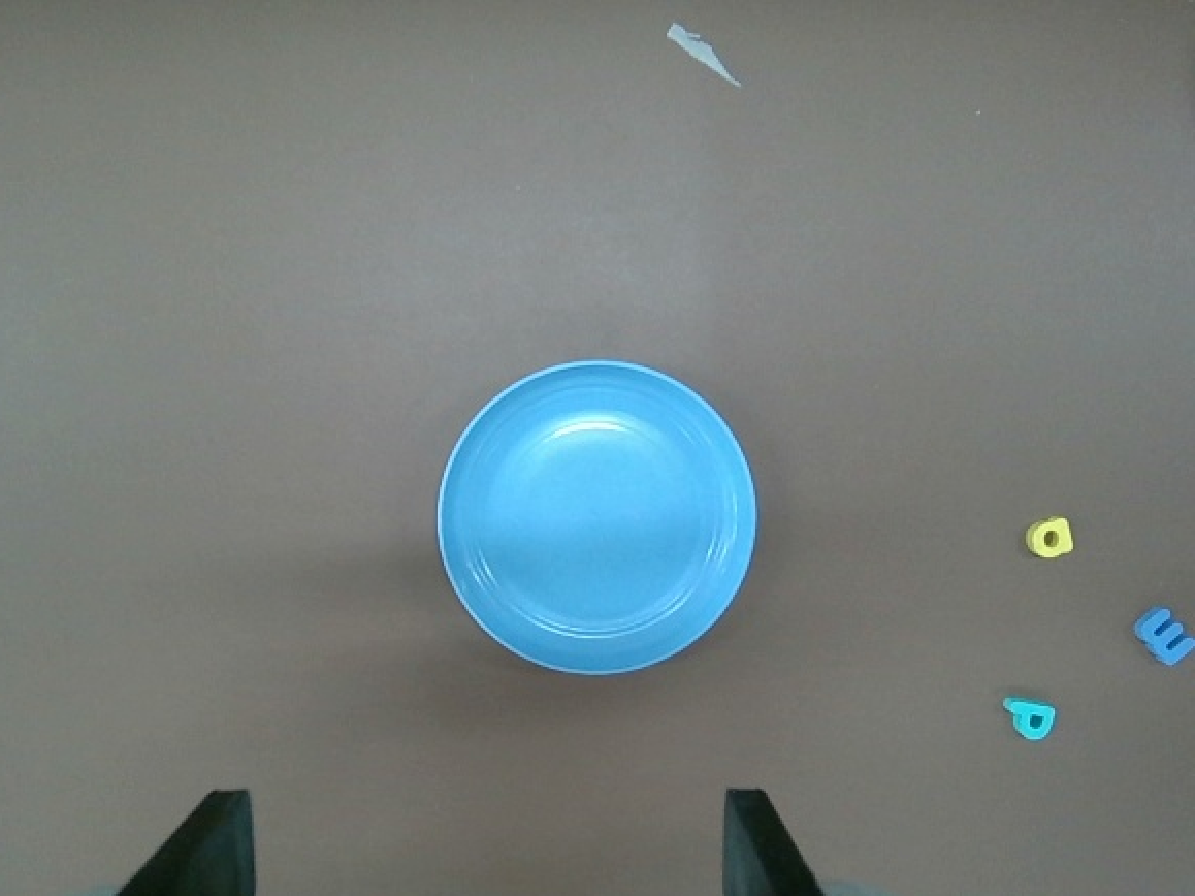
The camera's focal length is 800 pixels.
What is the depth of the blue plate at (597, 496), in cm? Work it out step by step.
Real span ≈ 19.7 cm
Edges: (438, 518), (756, 518)
Apparent span = 756 - 438 = 318 px
Depth = focal length · real span / apparent span = 800 · 19.7 / 318 = 49.6 cm
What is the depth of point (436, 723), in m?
0.537
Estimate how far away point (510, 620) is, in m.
0.511
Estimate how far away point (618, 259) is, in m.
0.497
